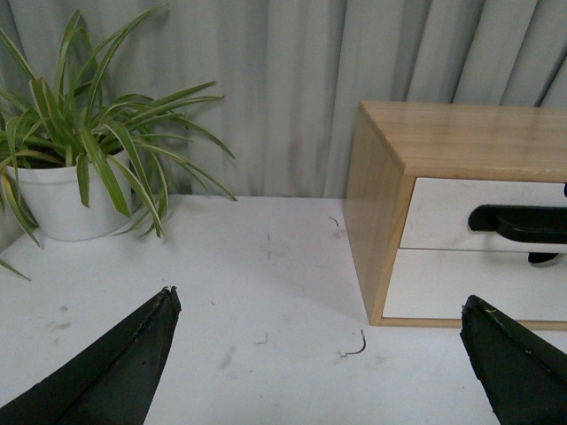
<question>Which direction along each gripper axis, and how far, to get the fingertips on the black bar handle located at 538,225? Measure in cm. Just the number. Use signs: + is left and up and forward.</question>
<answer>-22.9, -10.0, 20.2</answer>
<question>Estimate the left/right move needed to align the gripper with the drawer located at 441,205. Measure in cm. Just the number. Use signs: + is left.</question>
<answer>-14.3</answer>
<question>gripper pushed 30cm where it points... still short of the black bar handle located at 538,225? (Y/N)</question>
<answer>N</answer>
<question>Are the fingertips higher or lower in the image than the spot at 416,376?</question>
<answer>higher</answer>
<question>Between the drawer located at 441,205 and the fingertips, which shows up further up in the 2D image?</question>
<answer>the drawer located at 441,205</answer>
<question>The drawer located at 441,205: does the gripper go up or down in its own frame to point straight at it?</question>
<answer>down</answer>
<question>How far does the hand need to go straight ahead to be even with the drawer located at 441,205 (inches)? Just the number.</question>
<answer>8.7</answer>
